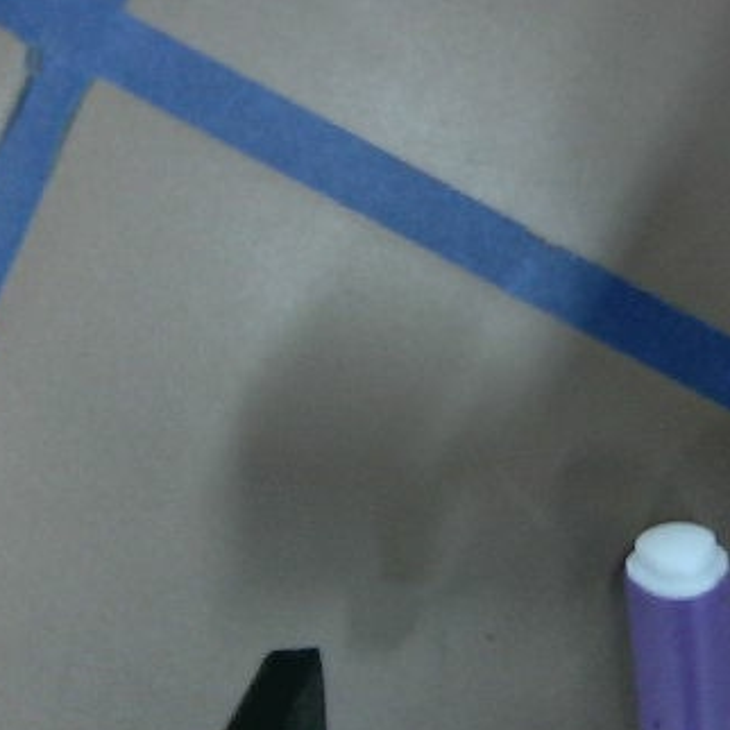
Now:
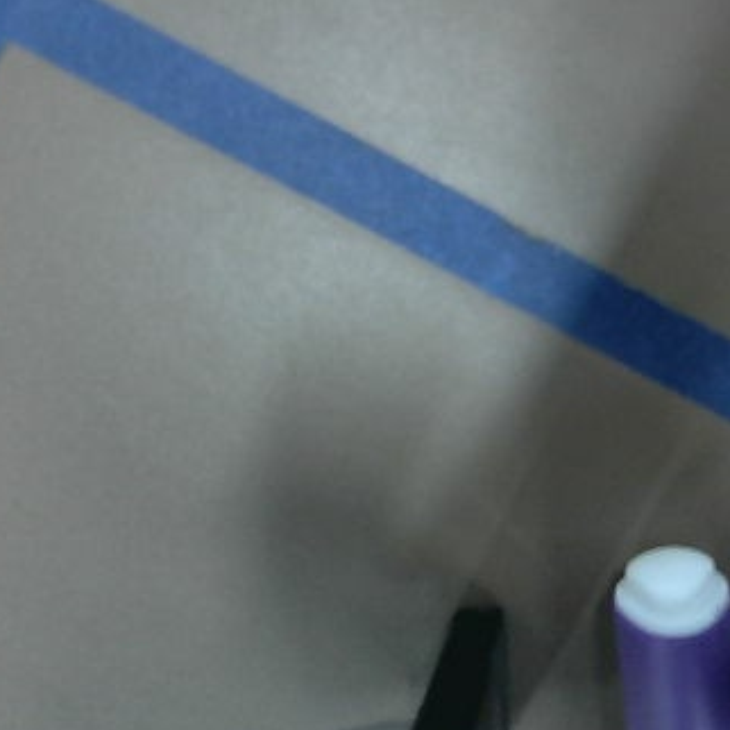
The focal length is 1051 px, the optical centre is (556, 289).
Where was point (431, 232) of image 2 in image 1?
[463, 241]
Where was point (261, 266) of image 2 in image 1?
[313, 271]
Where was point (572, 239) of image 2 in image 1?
[587, 246]
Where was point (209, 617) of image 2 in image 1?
[262, 589]
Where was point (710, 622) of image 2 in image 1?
[715, 592]
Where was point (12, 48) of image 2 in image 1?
[99, 83]
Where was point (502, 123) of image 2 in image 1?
[525, 145]
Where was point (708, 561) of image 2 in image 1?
[710, 536]
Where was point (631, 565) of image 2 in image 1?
[640, 540]
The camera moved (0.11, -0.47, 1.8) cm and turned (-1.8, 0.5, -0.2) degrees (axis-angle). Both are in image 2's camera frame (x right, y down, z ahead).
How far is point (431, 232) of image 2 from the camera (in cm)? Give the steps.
Same point in image 1: (463, 241)
Lens distortion: small
With the camera's turn undone = (463, 241) rotated by (1.8, -0.5, 0.2) degrees = (454, 207)
Shift in y = 207 − 232 = -25 px
Pixels from centre = 207 − 289 = -82 px
Depth = (focal length × move down − pixels from centre × move ahead) ÷ shift = (1051 × (-0.47) − (-82) × 1.8) ÷ (-25) = (-493.97 − (-147.6)) ÷ (-25) = -346.37 ÷ (-25) = 13.9 cm
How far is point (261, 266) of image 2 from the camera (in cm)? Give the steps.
Same point in image 1: (313, 271)
Lens distortion: small
With the camera's turn undone = (313, 271) rotated by (1.8, -0.5, 0.2) degrees = (303, 237)
Shift in x = 303 − 261 = 42 px
Pixels from centre = 303 − 556 = -253 px
Depth = (focal length × move right − pixels from centre × move ahead) ÷ shift = (1051 × 0.11 − (-253) × 1.8) ÷ 42 = (115.61 − (-455.4)) ÷ 42 = 571.01 ÷ 42 = 13.6 cm
